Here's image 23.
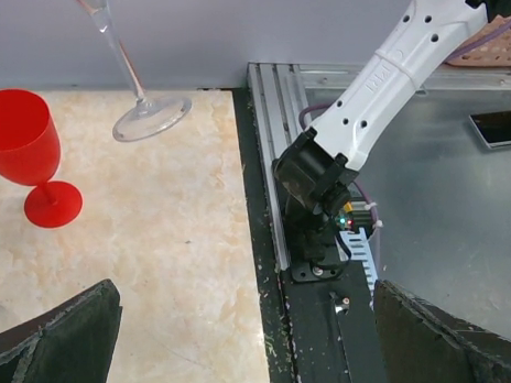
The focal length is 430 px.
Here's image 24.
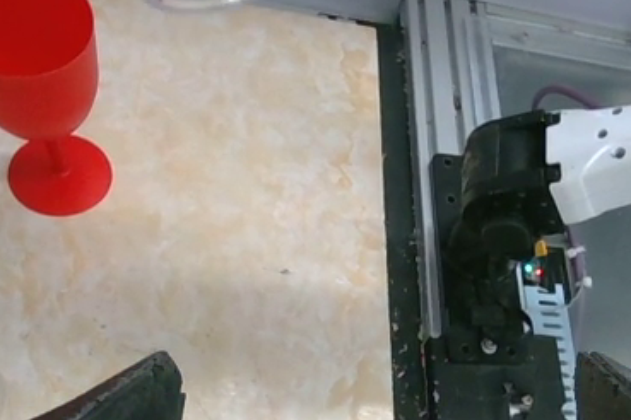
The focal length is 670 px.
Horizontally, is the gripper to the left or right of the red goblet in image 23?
Right

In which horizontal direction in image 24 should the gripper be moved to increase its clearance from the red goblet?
Right

